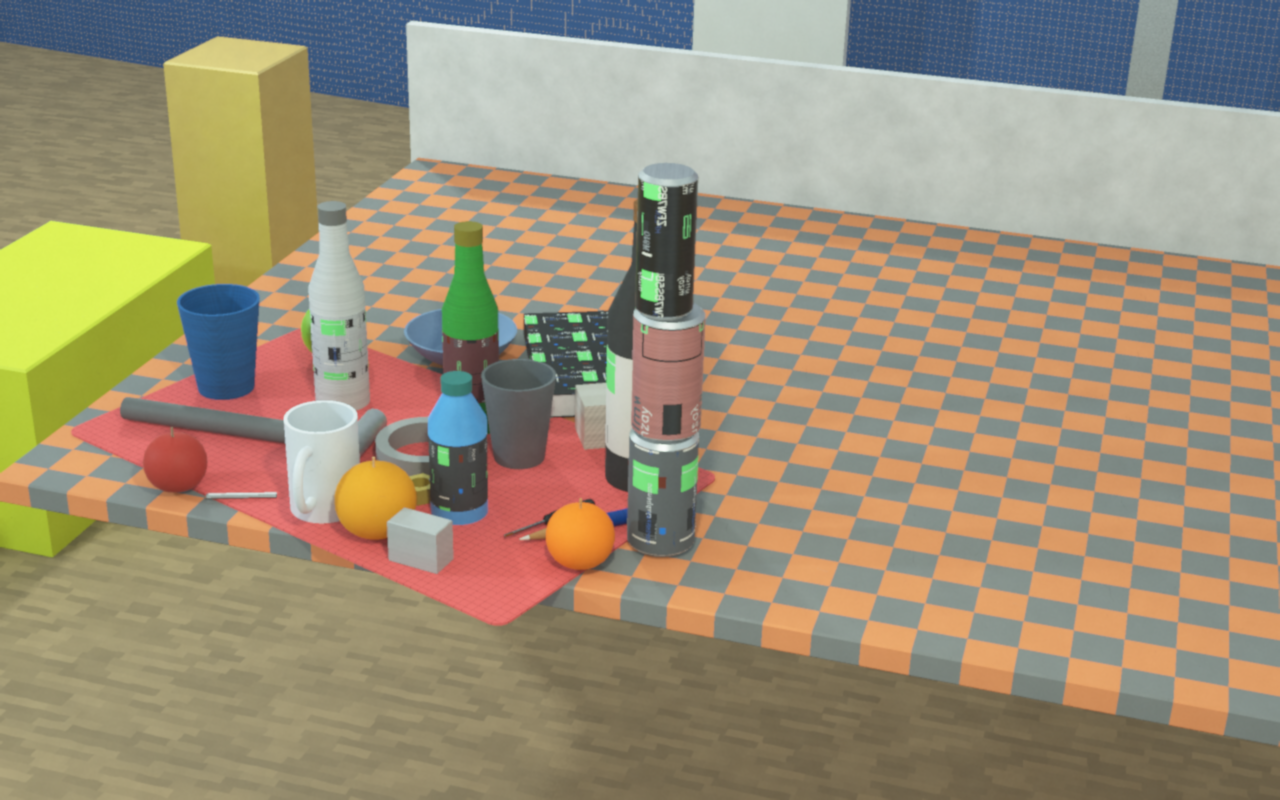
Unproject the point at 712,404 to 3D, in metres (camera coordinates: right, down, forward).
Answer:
(0.082, 0.005, 1.988)

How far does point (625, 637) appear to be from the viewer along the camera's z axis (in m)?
2.829

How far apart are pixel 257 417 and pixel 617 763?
0.920 meters

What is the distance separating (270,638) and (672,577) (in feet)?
4.322

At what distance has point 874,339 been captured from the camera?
215.8cm

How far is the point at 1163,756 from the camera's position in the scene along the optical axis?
2587mm

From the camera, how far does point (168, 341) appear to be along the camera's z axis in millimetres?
3255

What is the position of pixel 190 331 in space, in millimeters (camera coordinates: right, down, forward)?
(-492, -75, 1922)

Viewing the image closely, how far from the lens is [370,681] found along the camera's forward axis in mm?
2705

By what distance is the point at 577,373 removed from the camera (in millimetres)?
1980

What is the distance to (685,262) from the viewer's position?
156.3cm

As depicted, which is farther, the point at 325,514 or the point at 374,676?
the point at 374,676

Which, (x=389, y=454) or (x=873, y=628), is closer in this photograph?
(x=873, y=628)

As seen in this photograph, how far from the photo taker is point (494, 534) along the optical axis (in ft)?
5.632

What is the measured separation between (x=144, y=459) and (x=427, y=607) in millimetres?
1182

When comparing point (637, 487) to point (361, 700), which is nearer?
point (637, 487)

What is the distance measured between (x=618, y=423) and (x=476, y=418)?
0.509 ft

